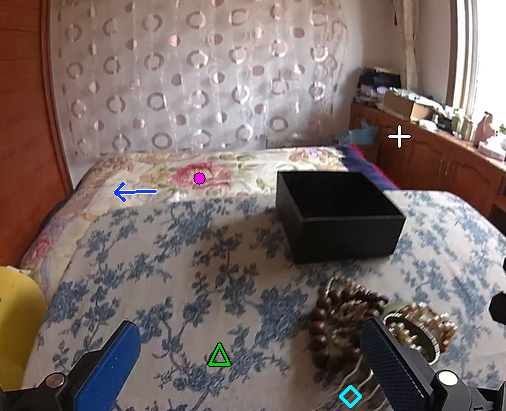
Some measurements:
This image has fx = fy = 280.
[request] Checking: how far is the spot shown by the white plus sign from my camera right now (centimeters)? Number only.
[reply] 170.1
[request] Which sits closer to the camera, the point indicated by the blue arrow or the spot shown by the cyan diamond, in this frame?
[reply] spot shown by the cyan diamond
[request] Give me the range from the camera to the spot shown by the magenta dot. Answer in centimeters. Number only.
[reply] 121.7
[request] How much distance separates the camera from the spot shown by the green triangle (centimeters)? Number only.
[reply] 19.4
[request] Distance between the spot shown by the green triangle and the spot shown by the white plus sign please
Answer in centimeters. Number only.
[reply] 194.0
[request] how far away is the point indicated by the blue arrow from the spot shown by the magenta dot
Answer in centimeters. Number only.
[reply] 37.8
